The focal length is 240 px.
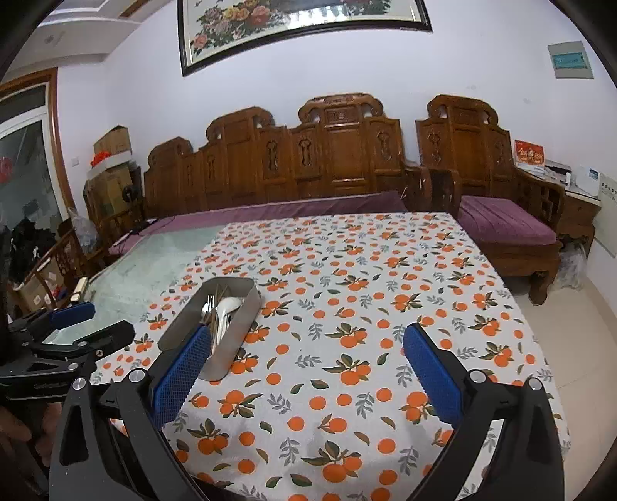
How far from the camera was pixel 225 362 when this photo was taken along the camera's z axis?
0.325 meters

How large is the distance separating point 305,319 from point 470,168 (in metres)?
1.421

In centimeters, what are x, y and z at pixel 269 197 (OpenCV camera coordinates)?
(-24.7, -40.7, 150.8)

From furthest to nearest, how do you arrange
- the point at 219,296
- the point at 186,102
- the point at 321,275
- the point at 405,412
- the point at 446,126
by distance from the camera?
the point at 186,102 > the point at 446,126 > the point at 321,275 > the point at 219,296 > the point at 405,412

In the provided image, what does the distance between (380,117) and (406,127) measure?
0.593 ft

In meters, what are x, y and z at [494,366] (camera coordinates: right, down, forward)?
(0.280, 0.159, 0.245)

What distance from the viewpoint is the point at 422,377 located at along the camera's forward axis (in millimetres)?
89

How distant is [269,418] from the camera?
0.845 feet

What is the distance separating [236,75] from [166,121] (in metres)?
0.734

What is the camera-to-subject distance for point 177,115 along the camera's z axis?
1.439 metres

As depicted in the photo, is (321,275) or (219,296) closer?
(219,296)

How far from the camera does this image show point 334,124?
1.278 m

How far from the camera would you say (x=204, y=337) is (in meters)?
0.106

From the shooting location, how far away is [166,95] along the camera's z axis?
4.439 feet

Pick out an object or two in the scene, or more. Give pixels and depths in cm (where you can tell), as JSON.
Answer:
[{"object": "red card", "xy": [528, 153]}, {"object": "tray", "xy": [246, 308], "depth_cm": 40.4}]

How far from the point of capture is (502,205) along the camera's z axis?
0.969 metres

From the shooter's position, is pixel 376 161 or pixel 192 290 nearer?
pixel 192 290

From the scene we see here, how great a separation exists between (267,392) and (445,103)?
1.632m
